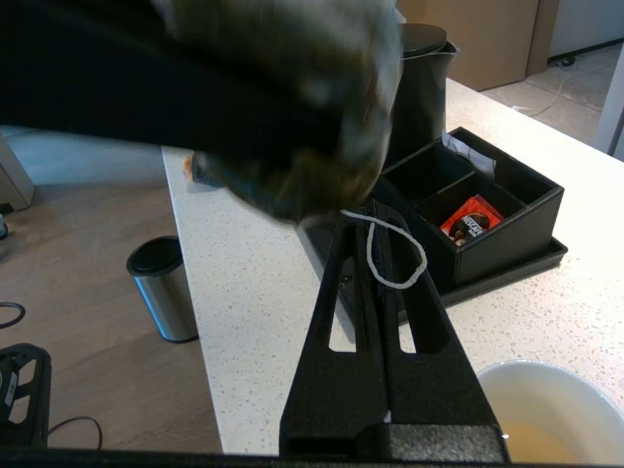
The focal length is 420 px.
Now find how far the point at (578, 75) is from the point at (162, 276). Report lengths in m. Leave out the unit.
2.61

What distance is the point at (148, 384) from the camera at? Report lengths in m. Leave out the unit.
1.39

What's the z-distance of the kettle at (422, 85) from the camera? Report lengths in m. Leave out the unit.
0.47

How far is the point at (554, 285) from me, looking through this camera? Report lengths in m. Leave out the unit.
0.41

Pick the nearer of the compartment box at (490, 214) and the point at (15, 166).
compartment box at (490, 214)

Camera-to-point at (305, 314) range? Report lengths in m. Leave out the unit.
0.43

